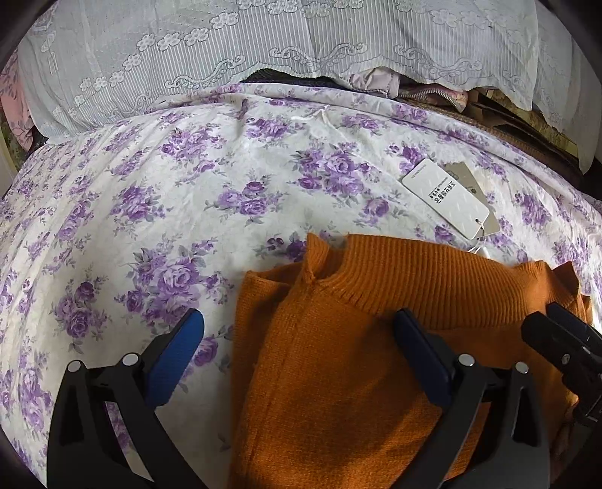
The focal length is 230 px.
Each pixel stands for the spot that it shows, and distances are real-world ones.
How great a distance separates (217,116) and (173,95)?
0.246m

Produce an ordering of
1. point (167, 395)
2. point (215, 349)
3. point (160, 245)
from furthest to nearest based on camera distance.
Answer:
1. point (160, 245)
2. point (215, 349)
3. point (167, 395)

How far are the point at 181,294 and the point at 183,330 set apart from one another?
4.6 cm

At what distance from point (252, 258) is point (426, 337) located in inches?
4.34

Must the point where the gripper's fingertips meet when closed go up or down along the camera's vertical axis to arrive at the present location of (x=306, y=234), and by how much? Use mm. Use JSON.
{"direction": "up", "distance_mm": 43}

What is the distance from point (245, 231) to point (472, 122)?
0.487 metres

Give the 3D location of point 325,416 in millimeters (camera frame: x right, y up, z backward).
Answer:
(12, -74, -80)

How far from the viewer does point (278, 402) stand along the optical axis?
80mm

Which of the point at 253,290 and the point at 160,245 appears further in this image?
the point at 160,245

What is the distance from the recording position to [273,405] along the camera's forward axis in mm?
79

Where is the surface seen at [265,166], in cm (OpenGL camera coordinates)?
(-3.0, 7.2, -20.1)

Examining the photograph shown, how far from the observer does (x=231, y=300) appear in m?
0.128

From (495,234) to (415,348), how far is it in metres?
0.159

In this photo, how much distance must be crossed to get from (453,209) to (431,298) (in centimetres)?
10.8

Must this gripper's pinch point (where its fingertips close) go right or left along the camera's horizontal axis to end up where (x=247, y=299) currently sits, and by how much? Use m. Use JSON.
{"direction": "left", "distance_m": 0.026}

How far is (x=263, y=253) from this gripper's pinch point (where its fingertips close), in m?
0.042

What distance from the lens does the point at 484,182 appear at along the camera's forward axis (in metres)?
0.177

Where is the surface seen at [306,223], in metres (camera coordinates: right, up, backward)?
(0.006, 0.017, -0.166)

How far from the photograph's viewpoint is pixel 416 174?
0.624ft

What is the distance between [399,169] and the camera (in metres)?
0.195

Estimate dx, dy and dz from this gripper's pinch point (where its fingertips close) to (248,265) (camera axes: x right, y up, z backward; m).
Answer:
(-0.031, 0.023, -0.014)

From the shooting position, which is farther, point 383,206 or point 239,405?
point 383,206

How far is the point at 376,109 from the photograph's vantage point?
0.234m

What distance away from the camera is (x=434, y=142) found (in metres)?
0.205

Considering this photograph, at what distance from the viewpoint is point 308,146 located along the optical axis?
211 millimetres

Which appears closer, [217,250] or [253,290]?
[253,290]

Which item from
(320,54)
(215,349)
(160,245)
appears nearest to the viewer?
(215,349)
